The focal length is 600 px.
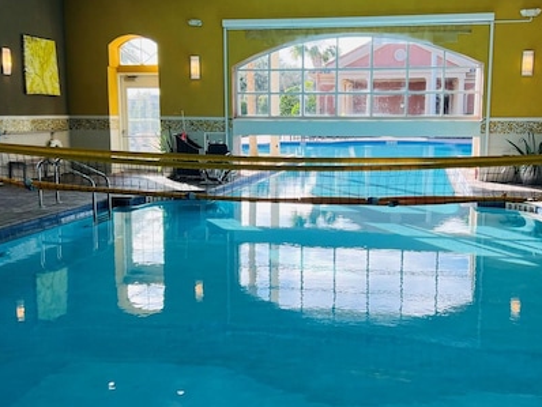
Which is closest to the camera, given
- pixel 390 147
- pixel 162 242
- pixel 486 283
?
pixel 486 283

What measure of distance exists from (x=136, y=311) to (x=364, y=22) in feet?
29.1

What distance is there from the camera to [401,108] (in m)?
12.7

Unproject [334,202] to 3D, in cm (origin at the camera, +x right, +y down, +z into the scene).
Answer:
(68, -2, 639)

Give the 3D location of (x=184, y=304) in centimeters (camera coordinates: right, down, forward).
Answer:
(-76, 89, 538)

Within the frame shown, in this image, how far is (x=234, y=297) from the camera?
5546mm

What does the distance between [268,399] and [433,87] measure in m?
10.3

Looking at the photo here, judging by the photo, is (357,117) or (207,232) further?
(357,117)

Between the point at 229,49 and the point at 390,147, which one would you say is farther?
the point at 390,147

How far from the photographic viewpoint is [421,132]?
12461mm

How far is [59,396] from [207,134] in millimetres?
9862

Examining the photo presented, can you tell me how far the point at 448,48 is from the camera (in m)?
12.0

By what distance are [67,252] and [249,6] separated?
298 inches

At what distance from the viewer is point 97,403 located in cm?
359

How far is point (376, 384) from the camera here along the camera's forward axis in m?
3.80

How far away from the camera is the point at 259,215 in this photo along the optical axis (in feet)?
31.8

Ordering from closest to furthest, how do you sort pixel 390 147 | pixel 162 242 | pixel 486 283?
pixel 486 283, pixel 162 242, pixel 390 147

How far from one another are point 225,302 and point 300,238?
2722mm

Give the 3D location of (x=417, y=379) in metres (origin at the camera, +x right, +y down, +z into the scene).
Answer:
(0.95, 1.14, 3.88)

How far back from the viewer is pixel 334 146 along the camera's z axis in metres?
22.6

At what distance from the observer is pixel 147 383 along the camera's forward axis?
385cm

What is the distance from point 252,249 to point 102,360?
131 inches
